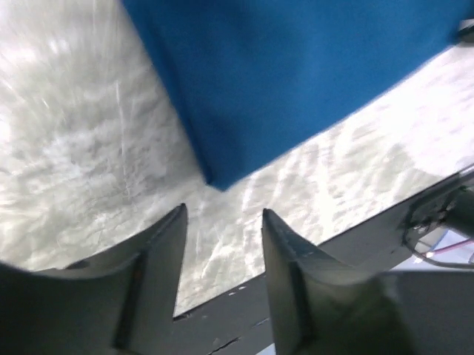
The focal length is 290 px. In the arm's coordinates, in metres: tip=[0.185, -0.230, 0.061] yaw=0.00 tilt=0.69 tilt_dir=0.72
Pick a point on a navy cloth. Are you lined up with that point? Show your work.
Navy cloth: pixel (259, 74)
Where the gripper would land if lowered vertically: (187, 178)
Error right in the picture ≈ 0.049 m
Error up in the picture ≈ 0.062 m
Picture right, in the arm's axes = (cos(yaw), sin(yaw)) = (cos(0.00), sin(0.00)) = (1.000, 0.000)
Picture up, in the arm's axes = (-sin(yaw), cos(yaw)) = (0.000, 1.000)
Move = error right × picture right + error up × picture up = 0.049 × (1.000, 0.000) + 0.062 × (0.000, 1.000) = (0.049, 0.062) m
New position = tip + move = (0.185, -0.230) + (0.049, 0.062) = (0.234, -0.168) m
Length of the move = √(0.049² + 0.062²) = 0.079 m
Lined up (within 0.02 m)? 0.079 ≥ 0.02, so no
